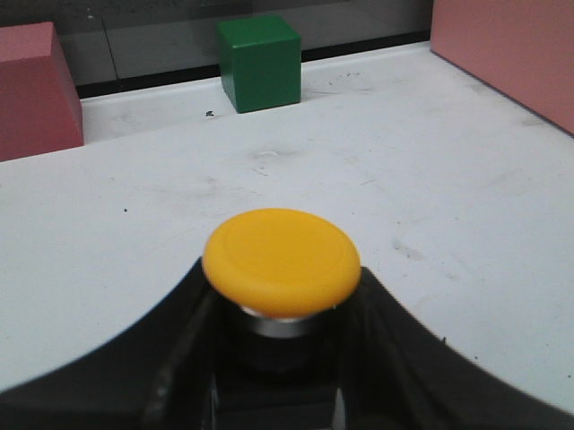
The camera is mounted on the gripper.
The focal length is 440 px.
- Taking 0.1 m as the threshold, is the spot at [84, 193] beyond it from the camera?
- Yes
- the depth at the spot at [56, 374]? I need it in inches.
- 2.5 in
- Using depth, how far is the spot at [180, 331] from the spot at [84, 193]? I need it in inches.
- 7.6 in
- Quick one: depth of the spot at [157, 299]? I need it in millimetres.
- 190 mm
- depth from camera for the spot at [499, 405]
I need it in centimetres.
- 6.2 cm
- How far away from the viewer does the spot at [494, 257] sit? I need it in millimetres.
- 208 mm
